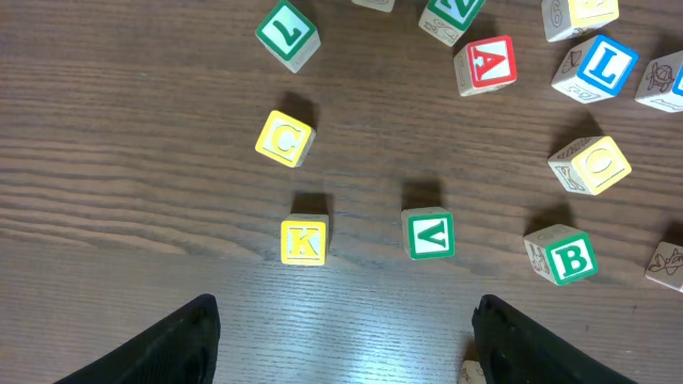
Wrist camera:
distance the yellow cube located at <285, 140> and the block located at <599, 63>
(in m)
0.208 m
How wide should I open the fingers to get around the block located at <599, 63> in m?
0.042 m
the yellow cube located at <285, 140> broader than 0.059 m
Reply YES or NO.
NO
please estimate depth for the yellow cube located at <285, 140>
(in m)
0.229 m
